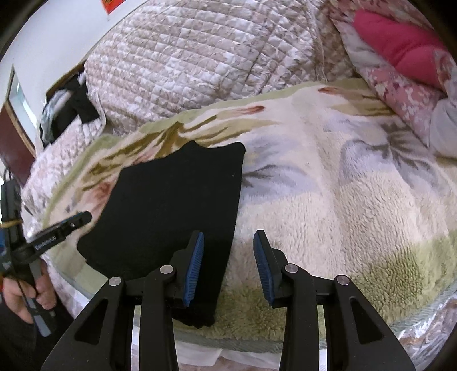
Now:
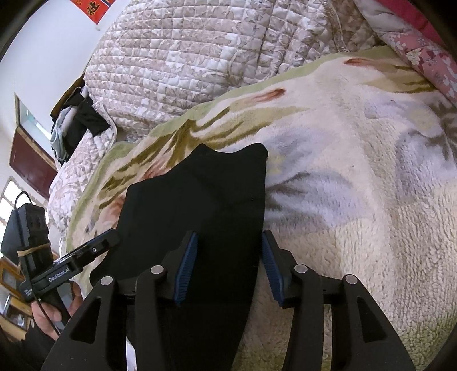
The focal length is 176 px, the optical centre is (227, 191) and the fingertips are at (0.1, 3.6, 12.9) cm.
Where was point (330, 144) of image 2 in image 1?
[293, 148]
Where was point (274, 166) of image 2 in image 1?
[250, 160]
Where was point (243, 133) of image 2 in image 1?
[227, 136]
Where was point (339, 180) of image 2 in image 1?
[297, 170]
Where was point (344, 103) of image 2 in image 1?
[309, 121]
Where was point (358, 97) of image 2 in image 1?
[321, 116]
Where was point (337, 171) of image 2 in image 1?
[296, 164]
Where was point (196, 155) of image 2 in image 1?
[187, 148]
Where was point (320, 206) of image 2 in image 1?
[282, 183]
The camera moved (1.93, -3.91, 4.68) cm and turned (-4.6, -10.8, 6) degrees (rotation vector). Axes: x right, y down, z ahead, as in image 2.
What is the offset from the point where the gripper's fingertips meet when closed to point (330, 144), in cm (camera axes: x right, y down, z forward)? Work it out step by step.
Match in image 1: (293, 148)
Lens distortion: significant, but it mostly cancels in the depth
Without the rotation = (293, 148) rotated by (4.6, 10.8, -6) degrees = (330, 118)
Disparity in y = 118 - 144 = -26 px
Pixels from centre = 118 - 191 = -73 px
Depth = (focal length * move down - pixels from centre * move ahead) / disparity = (176 * (-3.91) - (-73) * 4.68) / (-26) = (-688.16 - (-341.64)) / (-26) = -346.52 / (-26) = 13.3 cm
Right of the camera ~ 9.1 cm
Down from the camera ~ -4.1 cm
Offset = (right, down, depth) - fingertips = (9.1, -4.1, 13.3) - (0.1, 3.6, 12.9) = (9.0, -7.7, 0.4) cm
Between the fingers? no
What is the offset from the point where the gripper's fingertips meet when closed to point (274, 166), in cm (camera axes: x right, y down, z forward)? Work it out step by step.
Match in image 1: (250, 160)
Lens distortion: small
Without the rotation = (250, 160) rotated by (4.6, 10.8, -6) degrees = (281, 139)
Disparity in y = 139 - 166 = -27 px
Pixels from centre = 139 - 191 = -52 px
Depth = (focal length * move down - pixels from centre * move ahead) / disparity = (176 * (-3.91) - (-52) * 4.68) / (-27) = (-688.16 - (-243.36)) / (-27) = -444.8 / (-27) = 16.5 cm
Right of the camera ~ 4.6 cm
Down from the camera ~ -2.4 cm
Offset = (right, down, depth) - fingertips = (4.6, -2.4, 16.5) - (0.1, 3.6, 12.9) = (4.5, -6.0, 3.6) cm
Between the fingers? no
